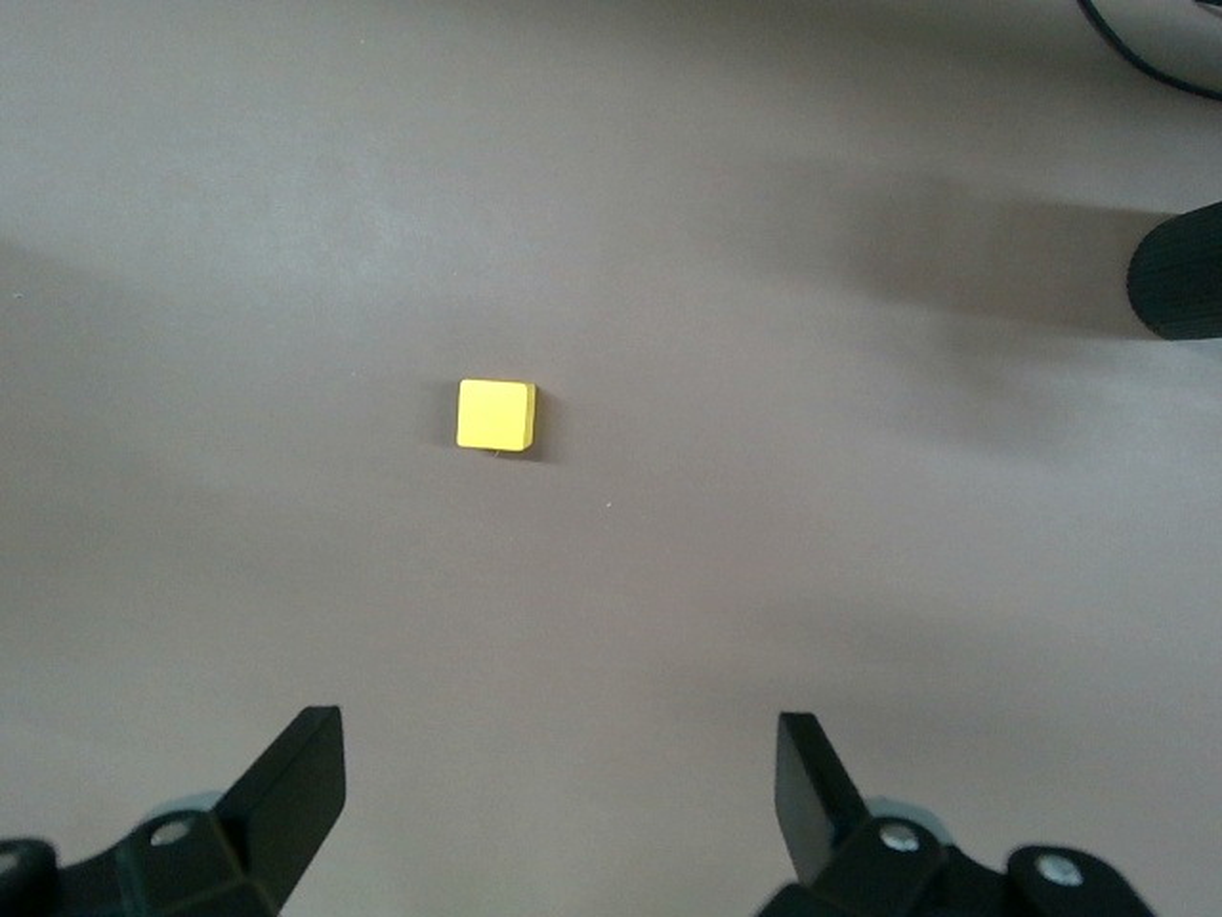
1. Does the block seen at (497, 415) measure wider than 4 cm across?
Yes
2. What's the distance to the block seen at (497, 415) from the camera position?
Roughly 54.5 cm.
